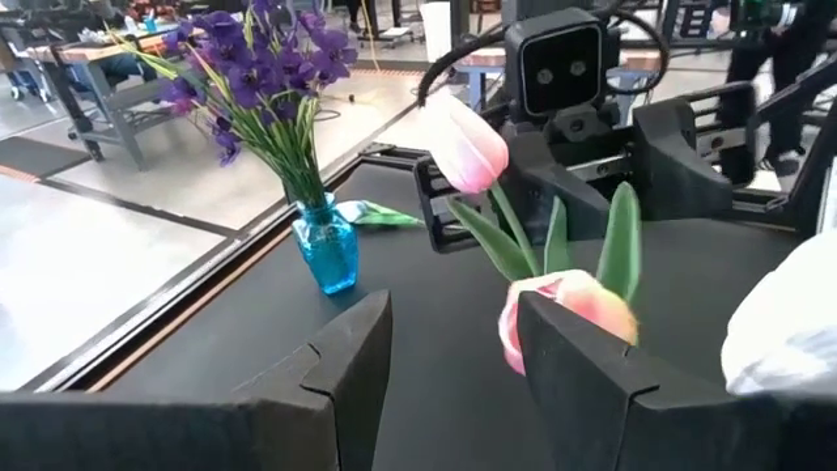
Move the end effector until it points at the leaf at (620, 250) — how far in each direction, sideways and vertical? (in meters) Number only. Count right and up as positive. 0.058, 0.002
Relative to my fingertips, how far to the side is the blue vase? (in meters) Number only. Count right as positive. -0.130
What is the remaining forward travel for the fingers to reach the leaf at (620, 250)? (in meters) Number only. 0.039
